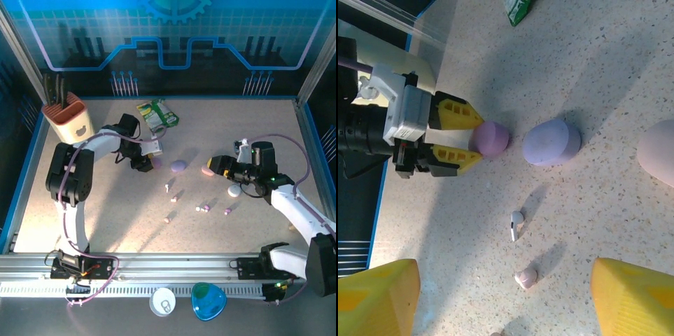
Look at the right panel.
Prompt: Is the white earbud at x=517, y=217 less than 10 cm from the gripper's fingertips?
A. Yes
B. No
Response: B. No

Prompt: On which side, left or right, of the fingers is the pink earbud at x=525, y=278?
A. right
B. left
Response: A. right

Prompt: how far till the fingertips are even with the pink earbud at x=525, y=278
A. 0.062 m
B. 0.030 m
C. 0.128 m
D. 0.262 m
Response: C. 0.128 m

